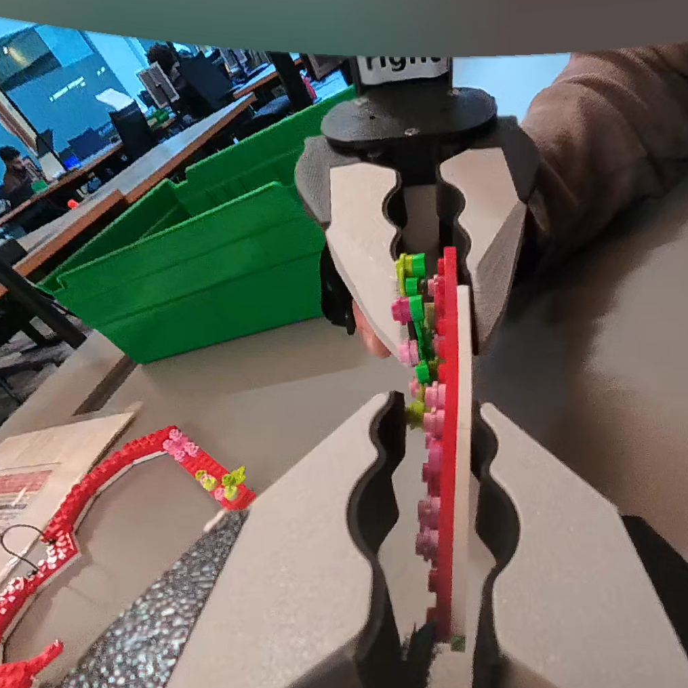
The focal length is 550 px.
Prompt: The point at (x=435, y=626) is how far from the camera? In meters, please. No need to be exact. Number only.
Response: 0.10

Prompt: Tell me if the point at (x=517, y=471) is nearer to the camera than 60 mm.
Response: No

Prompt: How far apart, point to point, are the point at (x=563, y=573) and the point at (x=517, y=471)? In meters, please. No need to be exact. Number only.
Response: 0.03

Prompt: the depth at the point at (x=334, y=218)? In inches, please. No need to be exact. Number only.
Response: 8

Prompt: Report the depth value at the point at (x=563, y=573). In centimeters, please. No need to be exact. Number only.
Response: 7

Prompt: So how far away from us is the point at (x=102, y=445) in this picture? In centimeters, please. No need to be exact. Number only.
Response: 46

